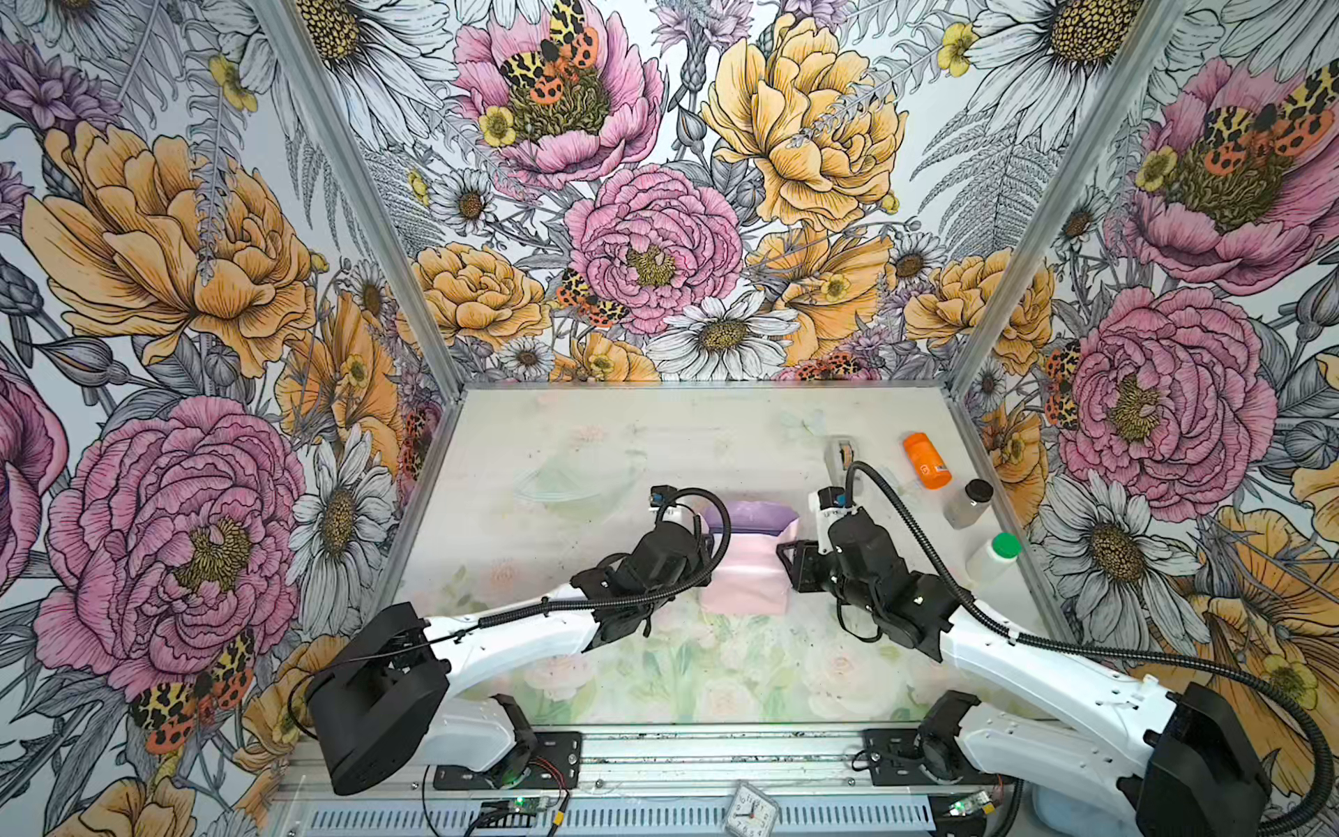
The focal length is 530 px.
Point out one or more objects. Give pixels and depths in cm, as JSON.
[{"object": "white bottle green cap", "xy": [994, 559], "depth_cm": 86.9}, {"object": "clear bottle black cap", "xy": [962, 510], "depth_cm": 96.3}, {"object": "orange bottle", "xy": [933, 472], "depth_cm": 103.5}, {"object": "aluminium front rail", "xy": [655, 757], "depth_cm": 77.1}]
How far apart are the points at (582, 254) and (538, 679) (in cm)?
76.2
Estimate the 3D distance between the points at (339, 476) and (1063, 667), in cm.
100.3
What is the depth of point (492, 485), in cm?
106.7
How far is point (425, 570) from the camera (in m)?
0.95
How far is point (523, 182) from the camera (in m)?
0.93
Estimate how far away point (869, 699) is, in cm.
81.0
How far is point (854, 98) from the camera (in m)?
0.84
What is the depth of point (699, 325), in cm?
116.3
